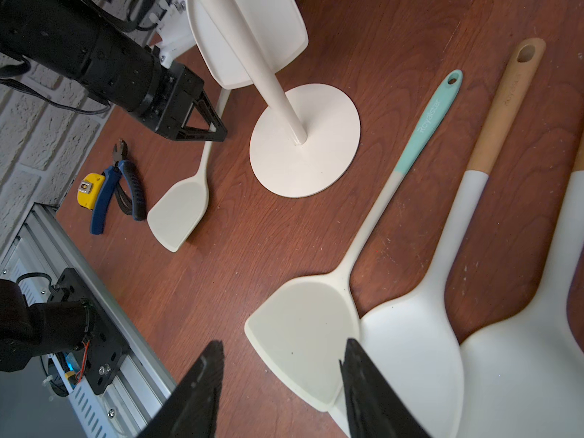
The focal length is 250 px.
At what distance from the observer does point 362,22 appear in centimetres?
30.1

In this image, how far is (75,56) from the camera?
190 mm

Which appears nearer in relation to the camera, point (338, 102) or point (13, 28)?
point (13, 28)

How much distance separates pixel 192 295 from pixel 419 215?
0.896 feet

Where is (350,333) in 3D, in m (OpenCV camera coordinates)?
(0.052, 0.095, 0.224)

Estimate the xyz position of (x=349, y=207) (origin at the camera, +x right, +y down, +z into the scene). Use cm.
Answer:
(6.0, -1.1, 26.1)

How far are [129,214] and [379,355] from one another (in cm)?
38.4

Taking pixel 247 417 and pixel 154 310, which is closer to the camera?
pixel 247 417

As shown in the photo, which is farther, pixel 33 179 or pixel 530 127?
pixel 33 179

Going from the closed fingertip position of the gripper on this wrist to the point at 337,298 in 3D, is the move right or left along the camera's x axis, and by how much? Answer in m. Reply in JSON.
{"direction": "right", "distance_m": 0.046}

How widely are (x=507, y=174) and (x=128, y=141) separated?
1.709ft

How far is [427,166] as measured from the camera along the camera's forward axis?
24.3cm

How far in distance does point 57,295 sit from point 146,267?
6.91 inches

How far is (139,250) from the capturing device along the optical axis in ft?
1.18

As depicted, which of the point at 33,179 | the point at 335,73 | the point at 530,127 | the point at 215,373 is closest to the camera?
the point at 215,373

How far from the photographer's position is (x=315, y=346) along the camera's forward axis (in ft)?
0.73

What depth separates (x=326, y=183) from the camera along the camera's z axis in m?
0.27

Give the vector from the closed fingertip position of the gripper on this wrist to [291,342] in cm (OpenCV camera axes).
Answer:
(0.2, 5.3, 12.6)

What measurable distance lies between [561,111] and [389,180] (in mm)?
146

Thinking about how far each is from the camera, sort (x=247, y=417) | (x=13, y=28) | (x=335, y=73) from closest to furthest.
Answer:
(x=13, y=28) → (x=247, y=417) → (x=335, y=73)

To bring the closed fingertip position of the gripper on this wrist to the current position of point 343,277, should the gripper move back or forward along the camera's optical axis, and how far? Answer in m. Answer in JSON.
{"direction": "forward", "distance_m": 0.145}

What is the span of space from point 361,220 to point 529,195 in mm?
136

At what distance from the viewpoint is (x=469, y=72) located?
0.813 feet

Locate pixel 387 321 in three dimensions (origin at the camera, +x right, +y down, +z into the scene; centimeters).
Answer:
(8.3, 8.4, 21.9)

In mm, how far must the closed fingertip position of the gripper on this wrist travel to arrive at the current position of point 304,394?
137

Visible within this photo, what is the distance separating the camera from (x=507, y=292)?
20.6cm

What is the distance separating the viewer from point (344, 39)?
30.5 cm
